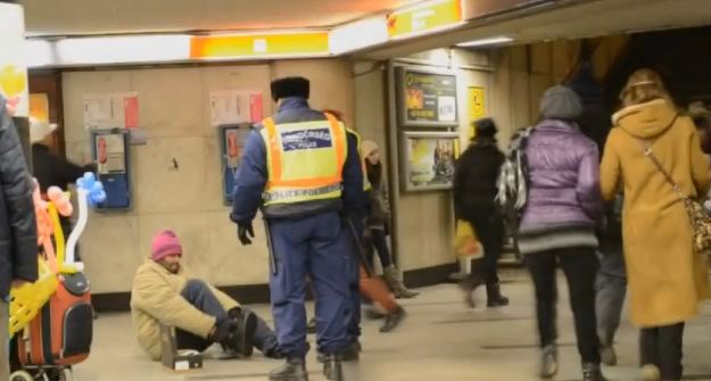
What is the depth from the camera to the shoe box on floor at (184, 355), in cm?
758.2
